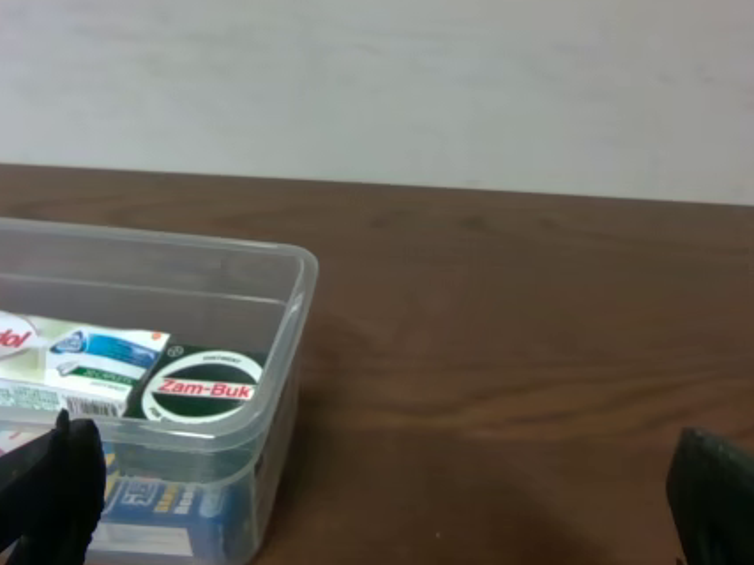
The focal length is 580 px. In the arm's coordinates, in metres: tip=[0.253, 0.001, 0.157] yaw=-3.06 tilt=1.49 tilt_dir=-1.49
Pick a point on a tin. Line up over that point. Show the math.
Tin: pixel (209, 392)
Spot straight below the gripper: below the picture
Offset right in the picture ≈ -0.082 m
Offset up in the picture ≈ 0.138 m
Picture right, in the arm's axes = (cos(yaw), sin(yaw)) = (cos(-3.06), sin(-3.06)) = (-0.997, -0.082)
Picture up, in the arm's axes = (-sin(yaw), cos(yaw)) = (0.082, -0.997)
Move = offset right × picture right + offset up × picture up = -0.082 × (-0.997, -0.082) + 0.138 × (0.082, -0.997) = (0.093, -0.131) m
New position = tip + move = (0.253, 0.001) + (0.093, -0.131) = (0.346, -0.130) m
Distance to move = √(0.093² + (-0.131)²) = 0.161 m
Lined up to begin with (within 0.02 m)? 0.161 ≥ 0.02, so no
